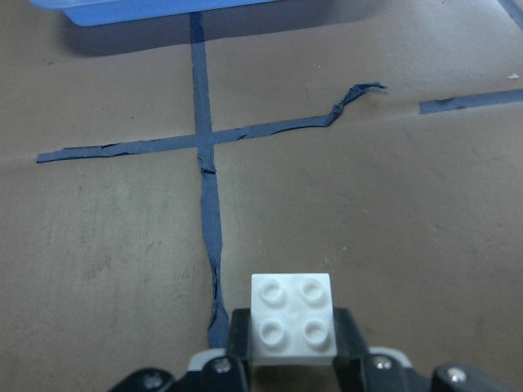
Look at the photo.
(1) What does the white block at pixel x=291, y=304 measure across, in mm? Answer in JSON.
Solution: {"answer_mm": 30}
